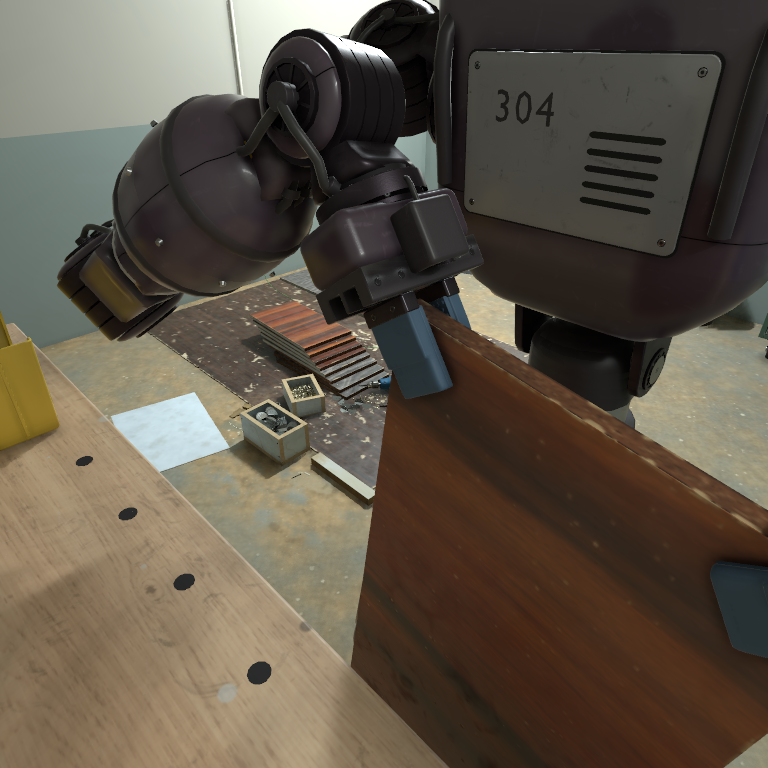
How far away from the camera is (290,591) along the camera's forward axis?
154.1 centimetres

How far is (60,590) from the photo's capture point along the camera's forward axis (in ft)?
1.632

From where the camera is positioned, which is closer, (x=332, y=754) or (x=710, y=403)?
(x=332, y=754)

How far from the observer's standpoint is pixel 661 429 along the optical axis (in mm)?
2180

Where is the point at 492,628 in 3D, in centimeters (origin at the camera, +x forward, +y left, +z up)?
(39.1, -7.6, -17.2)

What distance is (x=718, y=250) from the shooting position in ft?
1.312

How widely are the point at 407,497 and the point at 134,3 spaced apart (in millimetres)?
2974

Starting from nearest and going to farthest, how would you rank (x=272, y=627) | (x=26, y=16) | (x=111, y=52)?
(x=272, y=627)
(x=26, y=16)
(x=111, y=52)

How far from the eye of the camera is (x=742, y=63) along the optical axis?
1.125 feet

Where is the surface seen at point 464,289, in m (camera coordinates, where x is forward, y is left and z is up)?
(3.408, -0.493, 0.579)

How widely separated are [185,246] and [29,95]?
2.655 meters

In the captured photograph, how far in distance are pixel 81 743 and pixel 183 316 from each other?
288.5cm

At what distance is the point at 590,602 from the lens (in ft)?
1.019

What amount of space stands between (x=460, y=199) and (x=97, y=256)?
32.9cm

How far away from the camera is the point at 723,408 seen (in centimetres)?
230.4

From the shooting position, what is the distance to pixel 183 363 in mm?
2631

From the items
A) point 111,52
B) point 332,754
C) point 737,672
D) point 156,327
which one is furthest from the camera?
point 156,327

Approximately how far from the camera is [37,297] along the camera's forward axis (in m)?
2.666

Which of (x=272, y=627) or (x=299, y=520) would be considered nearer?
(x=272, y=627)

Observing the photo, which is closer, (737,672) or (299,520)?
(737,672)

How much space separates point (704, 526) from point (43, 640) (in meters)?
0.492

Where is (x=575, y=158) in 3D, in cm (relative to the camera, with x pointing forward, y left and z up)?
(43.9, -15.1, 17.8)

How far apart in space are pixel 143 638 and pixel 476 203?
479 mm
